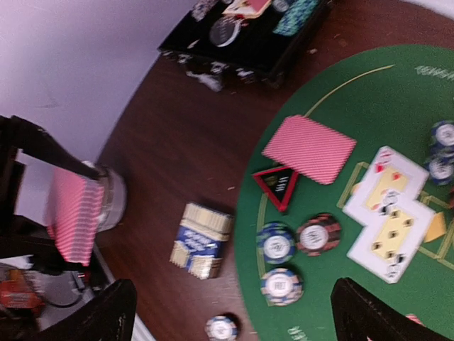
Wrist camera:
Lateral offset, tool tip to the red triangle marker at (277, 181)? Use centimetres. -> right: 5.3 centimetres
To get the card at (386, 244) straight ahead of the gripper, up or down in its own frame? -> down
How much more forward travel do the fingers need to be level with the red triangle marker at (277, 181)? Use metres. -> 0.191 metres
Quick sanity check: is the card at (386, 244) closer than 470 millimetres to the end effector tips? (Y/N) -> Y
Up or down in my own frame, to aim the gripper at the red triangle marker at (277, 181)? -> down
